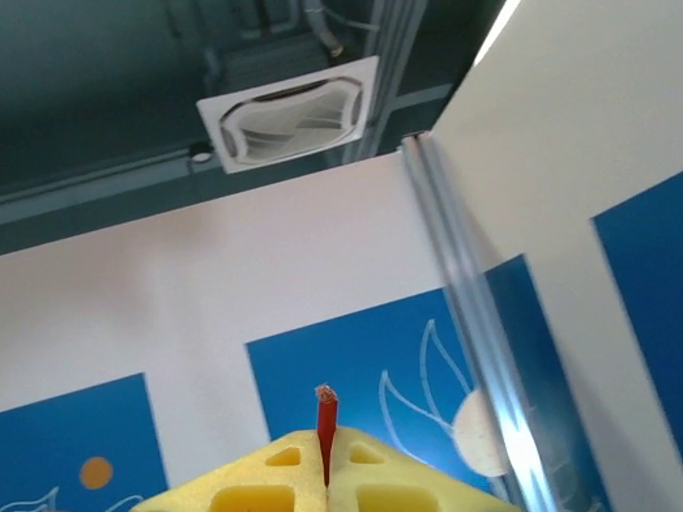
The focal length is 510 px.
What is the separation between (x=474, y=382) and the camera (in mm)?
616

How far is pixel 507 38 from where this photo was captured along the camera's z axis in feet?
1.473

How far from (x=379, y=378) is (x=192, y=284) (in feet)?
0.831

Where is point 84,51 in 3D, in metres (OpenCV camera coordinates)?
(-1.452, -1.152, 2.857)

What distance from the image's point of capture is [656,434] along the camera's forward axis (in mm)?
385

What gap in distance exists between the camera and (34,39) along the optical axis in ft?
8.811

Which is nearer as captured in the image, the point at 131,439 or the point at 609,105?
the point at 609,105

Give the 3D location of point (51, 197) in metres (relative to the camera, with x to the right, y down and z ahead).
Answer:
(-1.886, -0.378, 3.257)

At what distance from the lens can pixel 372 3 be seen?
2.655m

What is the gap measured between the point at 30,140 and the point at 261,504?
3767 mm

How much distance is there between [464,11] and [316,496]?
347.6cm

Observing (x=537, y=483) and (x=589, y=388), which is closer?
(x=589, y=388)

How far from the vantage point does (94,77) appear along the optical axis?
304.0 centimetres

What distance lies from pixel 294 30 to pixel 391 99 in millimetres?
1093

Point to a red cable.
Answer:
(324, 434)

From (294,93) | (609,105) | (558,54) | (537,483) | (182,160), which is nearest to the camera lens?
(609,105)

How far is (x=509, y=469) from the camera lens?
58.6 cm

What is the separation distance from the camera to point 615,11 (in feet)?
1.079
